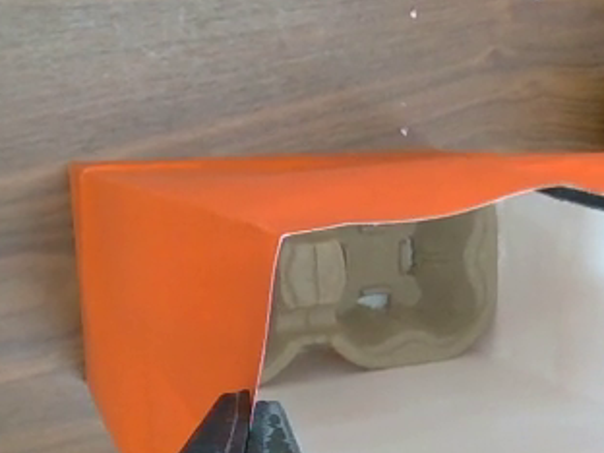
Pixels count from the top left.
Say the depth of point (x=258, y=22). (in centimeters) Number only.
39.2
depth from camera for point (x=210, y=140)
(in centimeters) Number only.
39.0
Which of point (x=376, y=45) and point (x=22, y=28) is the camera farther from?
point (x=376, y=45)
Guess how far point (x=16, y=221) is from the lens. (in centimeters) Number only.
35.7
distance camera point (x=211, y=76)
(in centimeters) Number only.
38.6
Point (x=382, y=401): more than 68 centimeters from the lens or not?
no
